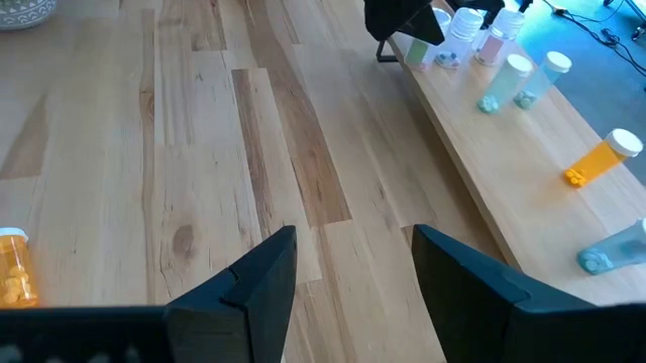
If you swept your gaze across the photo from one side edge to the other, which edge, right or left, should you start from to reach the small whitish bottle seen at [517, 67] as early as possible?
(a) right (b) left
(a) right
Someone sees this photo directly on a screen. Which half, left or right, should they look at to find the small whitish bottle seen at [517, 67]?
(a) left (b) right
(b) right
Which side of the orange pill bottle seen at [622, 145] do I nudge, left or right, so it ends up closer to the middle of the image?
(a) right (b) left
(a) right
